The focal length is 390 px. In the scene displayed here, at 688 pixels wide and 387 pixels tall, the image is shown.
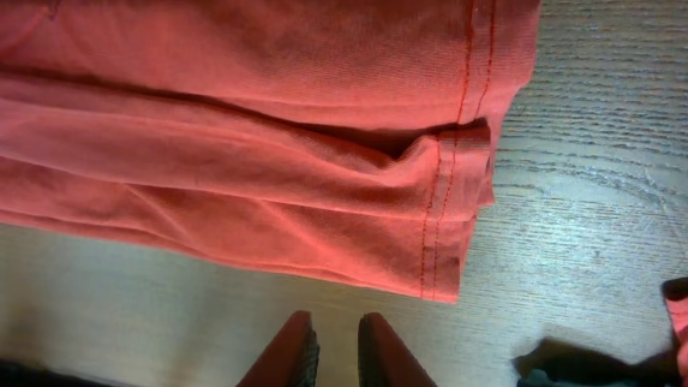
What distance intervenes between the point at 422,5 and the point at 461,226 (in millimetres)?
96

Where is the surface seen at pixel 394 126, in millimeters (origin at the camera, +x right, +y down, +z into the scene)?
(20, -26, 153)

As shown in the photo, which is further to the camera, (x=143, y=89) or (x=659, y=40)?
(x=143, y=89)

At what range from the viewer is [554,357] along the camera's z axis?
0.243 meters

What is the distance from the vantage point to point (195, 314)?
29.8 cm

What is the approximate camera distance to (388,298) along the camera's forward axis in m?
0.241

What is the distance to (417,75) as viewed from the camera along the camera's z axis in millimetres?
133

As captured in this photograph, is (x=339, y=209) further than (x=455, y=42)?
Yes

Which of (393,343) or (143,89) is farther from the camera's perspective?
(143,89)

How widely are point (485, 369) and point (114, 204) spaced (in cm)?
25.8

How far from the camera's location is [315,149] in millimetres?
161

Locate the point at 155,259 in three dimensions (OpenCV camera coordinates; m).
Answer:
(-0.131, 0.045, 0.267)

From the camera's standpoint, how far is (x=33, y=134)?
0.195 metres

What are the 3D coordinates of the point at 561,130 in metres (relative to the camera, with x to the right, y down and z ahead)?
(0.088, -0.026, 0.158)

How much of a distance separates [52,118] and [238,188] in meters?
0.099

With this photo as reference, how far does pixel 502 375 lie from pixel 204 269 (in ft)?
0.700

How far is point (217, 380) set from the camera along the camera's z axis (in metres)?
0.360

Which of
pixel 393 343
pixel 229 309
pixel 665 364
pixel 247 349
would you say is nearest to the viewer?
pixel 393 343

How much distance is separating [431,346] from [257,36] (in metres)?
0.219

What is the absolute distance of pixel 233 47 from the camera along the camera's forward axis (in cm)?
14.5

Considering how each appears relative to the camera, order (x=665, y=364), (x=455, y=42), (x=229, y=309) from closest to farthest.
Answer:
(x=455, y=42) < (x=665, y=364) < (x=229, y=309)

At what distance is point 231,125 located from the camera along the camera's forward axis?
16.5cm

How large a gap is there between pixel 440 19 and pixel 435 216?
80mm
